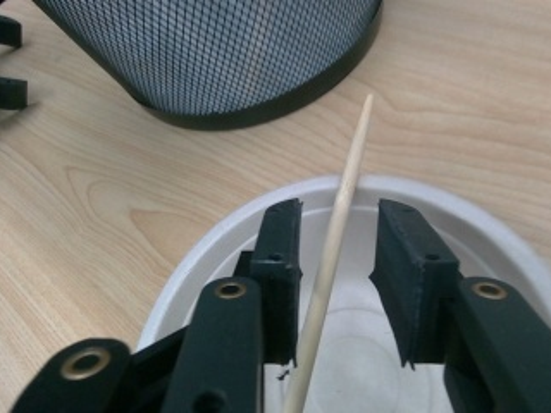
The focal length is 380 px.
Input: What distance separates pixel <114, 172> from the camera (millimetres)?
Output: 243 mm
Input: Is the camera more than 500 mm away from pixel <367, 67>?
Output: no
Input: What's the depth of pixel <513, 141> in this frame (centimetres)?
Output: 16.9 cm
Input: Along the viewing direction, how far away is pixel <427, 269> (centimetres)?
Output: 6.9 cm
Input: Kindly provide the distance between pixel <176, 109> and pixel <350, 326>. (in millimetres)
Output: 158 mm
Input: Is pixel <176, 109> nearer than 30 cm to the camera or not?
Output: yes
